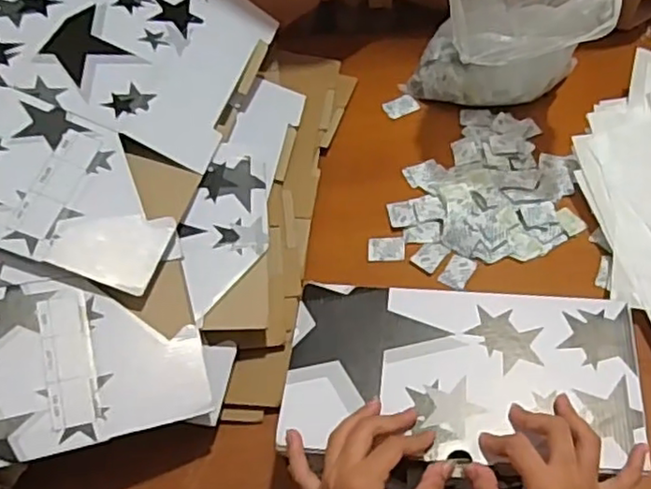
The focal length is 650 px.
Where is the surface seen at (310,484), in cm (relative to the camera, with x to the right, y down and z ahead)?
(-1.0, 17.5, 47.2)

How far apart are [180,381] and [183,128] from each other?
25.6 cm

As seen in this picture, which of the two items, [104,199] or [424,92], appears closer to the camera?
[104,199]

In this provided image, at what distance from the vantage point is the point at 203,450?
0.608 m

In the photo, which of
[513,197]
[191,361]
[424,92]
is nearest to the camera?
[191,361]

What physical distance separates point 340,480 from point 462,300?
19.0cm

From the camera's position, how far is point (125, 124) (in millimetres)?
647

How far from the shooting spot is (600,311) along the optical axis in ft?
1.717

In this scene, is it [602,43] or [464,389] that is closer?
[464,389]

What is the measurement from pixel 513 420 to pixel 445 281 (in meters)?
0.216

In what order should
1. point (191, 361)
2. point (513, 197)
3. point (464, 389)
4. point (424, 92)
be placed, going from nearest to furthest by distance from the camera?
1. point (464, 389)
2. point (191, 361)
3. point (513, 197)
4. point (424, 92)

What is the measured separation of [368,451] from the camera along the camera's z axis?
458 millimetres

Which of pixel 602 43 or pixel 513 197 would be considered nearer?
pixel 513 197

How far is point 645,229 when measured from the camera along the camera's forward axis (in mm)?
654

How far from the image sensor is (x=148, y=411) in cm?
55.2

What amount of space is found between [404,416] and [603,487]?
152 millimetres

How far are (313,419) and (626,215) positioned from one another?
0.403 m

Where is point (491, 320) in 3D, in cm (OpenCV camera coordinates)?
(14.1, 6.5, 53.4)

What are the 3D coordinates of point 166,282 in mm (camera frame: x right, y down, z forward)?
(-141, 35, 605)

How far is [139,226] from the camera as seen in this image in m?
0.605

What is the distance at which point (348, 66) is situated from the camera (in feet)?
2.848

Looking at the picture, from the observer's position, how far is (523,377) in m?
0.500

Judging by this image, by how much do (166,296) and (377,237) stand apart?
238 millimetres
